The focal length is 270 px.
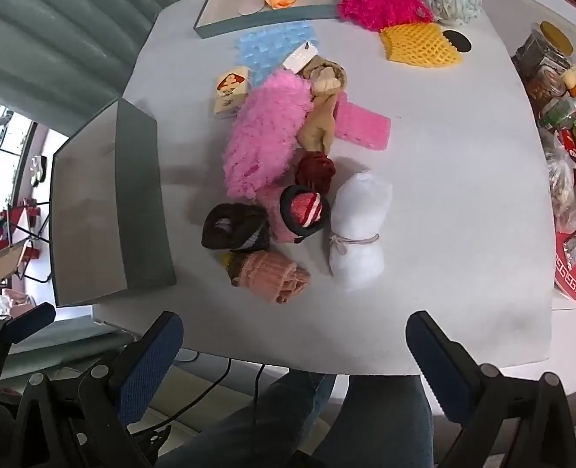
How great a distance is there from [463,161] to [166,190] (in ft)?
1.358

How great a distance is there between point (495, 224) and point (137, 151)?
0.495 m

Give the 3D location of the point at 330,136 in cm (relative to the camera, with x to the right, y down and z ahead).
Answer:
(4.6, -10.5, 27.1)

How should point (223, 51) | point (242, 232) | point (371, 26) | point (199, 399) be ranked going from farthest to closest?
point (199, 399) → point (223, 51) → point (371, 26) → point (242, 232)

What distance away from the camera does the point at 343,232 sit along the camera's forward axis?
0.818 feet

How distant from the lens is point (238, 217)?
0.871 feet

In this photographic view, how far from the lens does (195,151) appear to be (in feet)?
1.183

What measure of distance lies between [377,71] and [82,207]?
0.554 metres

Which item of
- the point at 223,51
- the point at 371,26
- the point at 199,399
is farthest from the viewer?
the point at 199,399

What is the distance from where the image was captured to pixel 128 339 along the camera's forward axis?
967mm

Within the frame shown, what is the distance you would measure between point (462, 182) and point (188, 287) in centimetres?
38.3

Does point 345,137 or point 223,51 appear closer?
point 345,137

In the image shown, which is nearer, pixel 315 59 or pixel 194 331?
pixel 315 59

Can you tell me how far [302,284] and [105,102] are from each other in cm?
100.6

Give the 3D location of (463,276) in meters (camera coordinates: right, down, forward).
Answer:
(0.208, 0.050, 0.262)

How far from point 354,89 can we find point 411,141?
0.348 feet

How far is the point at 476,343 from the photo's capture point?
9.75 inches

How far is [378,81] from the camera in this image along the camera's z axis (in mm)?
307

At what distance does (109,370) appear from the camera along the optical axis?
64 millimetres

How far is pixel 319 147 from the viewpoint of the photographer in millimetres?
289

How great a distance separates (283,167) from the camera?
0.974 feet

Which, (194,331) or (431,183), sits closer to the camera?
(431,183)

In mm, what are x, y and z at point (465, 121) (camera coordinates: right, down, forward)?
(238, -152, 275)
